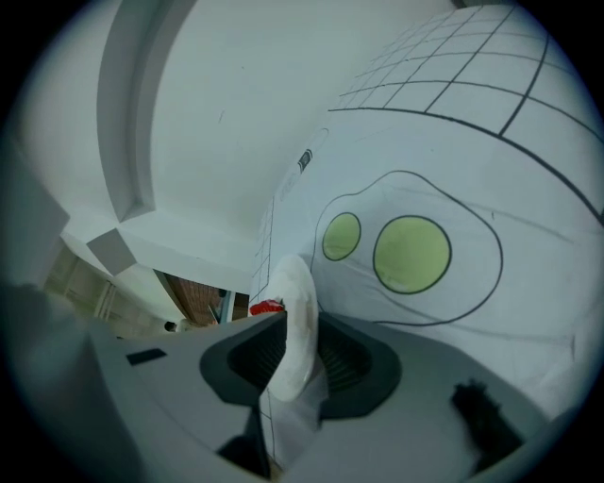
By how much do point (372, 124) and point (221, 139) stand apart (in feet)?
1.593

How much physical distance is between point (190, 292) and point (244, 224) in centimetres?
151.5

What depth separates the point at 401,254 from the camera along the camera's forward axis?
7.6cm

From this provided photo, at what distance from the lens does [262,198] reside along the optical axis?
22.53 inches

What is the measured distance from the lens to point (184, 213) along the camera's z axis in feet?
1.965

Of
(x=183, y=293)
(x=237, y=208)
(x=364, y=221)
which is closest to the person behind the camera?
(x=364, y=221)

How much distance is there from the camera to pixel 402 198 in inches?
3.35

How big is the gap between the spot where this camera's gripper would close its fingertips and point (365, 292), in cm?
5.6

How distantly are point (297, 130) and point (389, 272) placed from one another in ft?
1.600

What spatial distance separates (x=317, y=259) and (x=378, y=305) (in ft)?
0.267

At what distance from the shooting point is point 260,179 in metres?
0.511

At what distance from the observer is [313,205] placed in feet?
0.666

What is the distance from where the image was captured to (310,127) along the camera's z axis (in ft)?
1.242

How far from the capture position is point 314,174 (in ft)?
0.793

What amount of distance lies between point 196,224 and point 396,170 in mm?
847

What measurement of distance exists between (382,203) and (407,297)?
0.229ft

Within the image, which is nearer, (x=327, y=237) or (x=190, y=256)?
(x=327, y=237)

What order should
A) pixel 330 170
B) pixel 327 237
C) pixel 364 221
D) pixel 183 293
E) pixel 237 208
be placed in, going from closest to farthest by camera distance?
pixel 364 221 < pixel 327 237 < pixel 330 170 < pixel 237 208 < pixel 183 293

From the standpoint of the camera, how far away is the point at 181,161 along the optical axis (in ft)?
1.375

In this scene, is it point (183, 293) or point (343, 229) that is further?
point (183, 293)

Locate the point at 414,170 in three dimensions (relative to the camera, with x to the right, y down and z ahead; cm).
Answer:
(8.0, -5.1, 8.0)

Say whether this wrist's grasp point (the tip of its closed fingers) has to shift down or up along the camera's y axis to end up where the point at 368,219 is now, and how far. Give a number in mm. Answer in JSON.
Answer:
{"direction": "up", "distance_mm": 71}

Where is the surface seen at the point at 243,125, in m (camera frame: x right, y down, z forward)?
(-0.186, -0.371, 0.364)

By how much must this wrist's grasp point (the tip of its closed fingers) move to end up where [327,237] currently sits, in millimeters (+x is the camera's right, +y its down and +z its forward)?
(34, -58, 42)

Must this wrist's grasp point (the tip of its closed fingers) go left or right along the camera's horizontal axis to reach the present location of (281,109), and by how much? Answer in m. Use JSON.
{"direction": "left", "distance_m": 0.055}

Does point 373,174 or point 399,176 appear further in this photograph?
point 373,174

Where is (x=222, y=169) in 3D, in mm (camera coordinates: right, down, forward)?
(-304, -275, 467)
